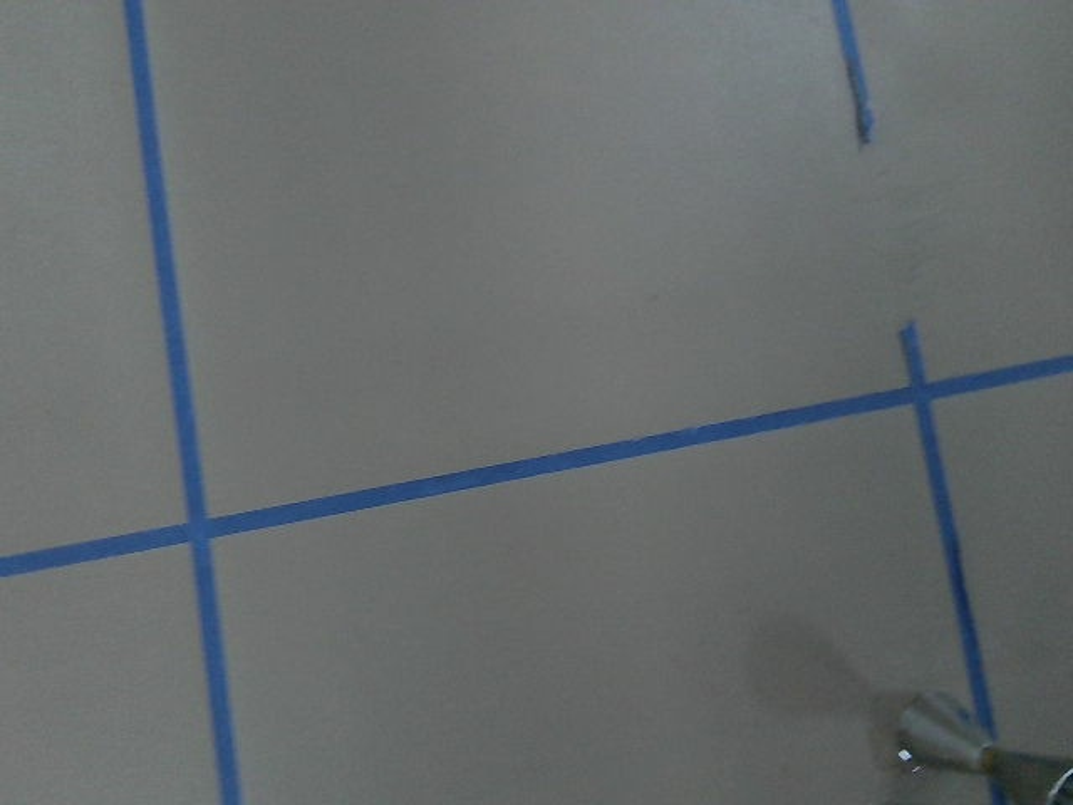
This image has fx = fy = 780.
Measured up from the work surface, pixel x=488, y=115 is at 0.0 cm.
